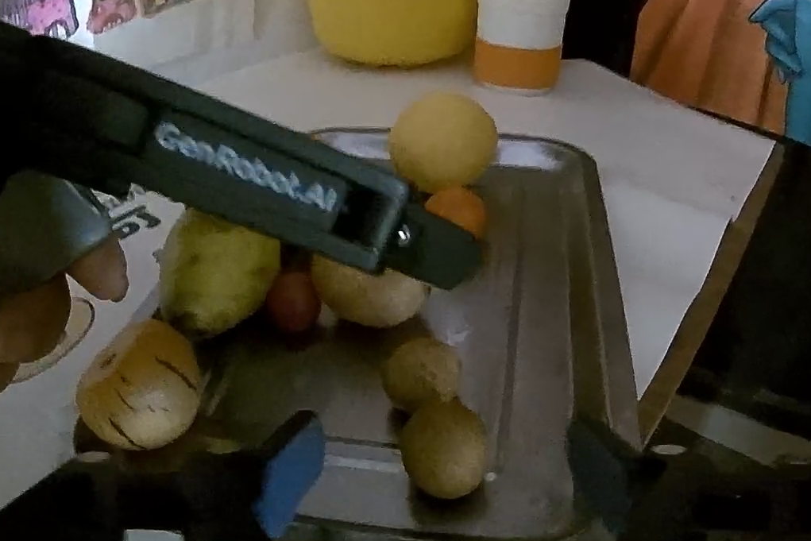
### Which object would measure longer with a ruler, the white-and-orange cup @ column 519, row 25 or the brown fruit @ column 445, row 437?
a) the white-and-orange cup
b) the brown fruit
a) the white-and-orange cup

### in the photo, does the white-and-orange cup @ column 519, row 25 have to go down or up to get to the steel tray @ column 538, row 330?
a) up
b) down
b) down

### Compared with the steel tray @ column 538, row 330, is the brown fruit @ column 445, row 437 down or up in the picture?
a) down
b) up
a) down

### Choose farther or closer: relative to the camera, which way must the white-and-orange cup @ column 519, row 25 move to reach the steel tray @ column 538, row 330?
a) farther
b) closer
b) closer

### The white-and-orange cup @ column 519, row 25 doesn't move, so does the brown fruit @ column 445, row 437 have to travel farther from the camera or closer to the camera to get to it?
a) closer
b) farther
b) farther

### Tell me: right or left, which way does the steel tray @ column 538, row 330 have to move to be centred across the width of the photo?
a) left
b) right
a) left

